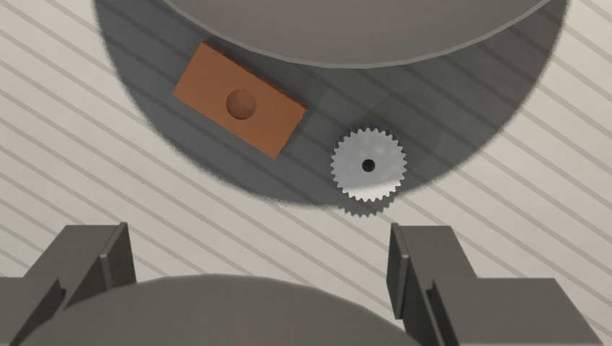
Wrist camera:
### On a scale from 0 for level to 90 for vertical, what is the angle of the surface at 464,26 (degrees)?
~66°

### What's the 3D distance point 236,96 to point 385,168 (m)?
~0.089m

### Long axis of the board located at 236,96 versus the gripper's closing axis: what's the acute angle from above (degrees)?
~32°

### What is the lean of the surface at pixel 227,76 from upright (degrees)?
~90°

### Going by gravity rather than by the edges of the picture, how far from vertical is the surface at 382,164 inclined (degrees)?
~90°

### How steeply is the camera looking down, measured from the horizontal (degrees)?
~75°

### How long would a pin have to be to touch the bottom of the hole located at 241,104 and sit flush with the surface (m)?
~0.004m

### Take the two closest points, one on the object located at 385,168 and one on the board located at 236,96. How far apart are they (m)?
~0.023m

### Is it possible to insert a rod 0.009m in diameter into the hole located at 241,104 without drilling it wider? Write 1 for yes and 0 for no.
1

